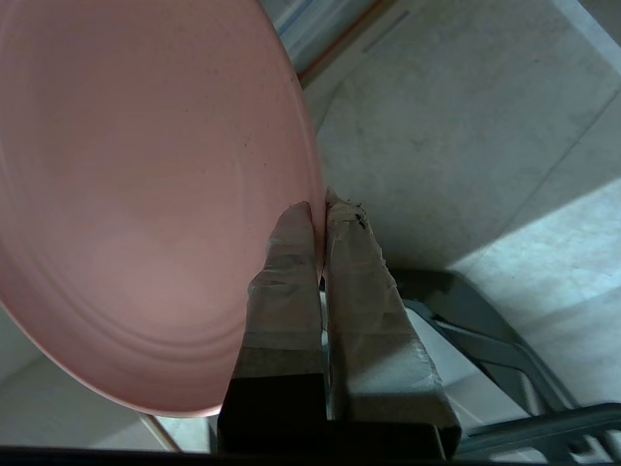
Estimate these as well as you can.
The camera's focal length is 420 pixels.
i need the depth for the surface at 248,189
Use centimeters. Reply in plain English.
The camera's distance to the surface at 248,189 comes out to 17.0 centimeters.

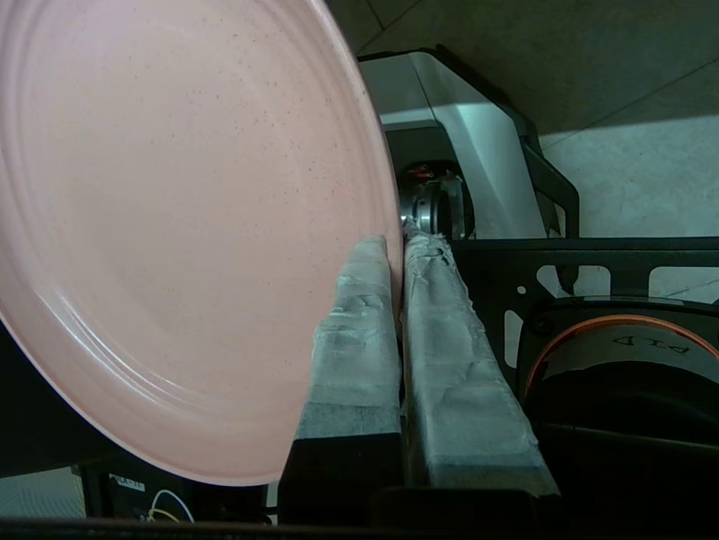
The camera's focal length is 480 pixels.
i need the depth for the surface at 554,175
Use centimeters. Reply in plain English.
The camera's distance to the surface at 554,175 comes out to 70.2 centimeters.

